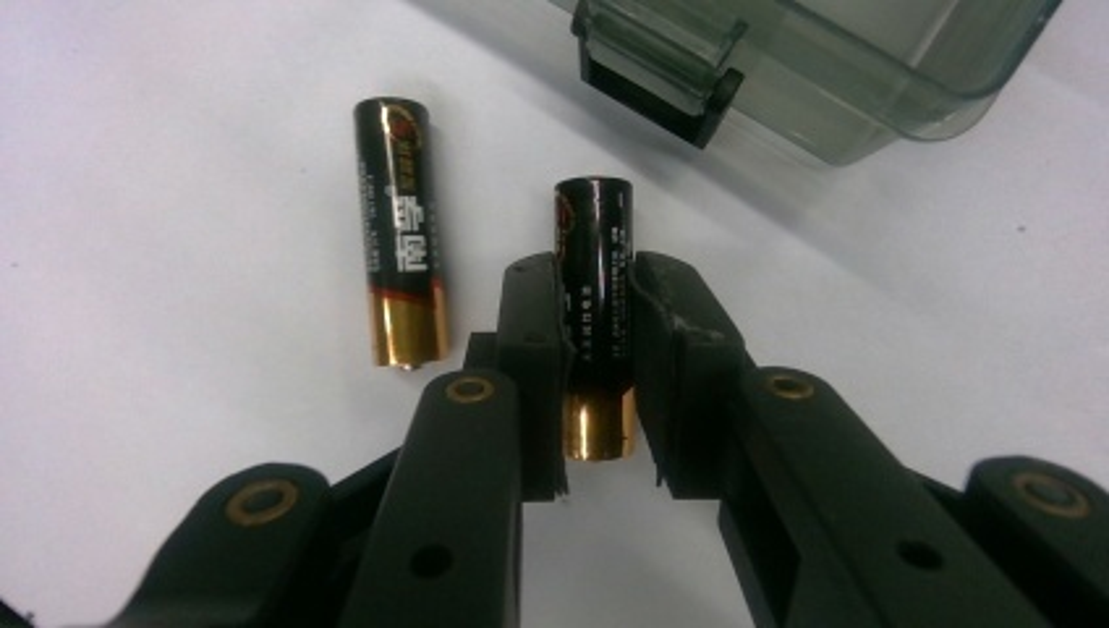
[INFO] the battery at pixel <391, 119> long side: 50 mm.
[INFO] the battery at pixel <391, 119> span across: 13 mm.
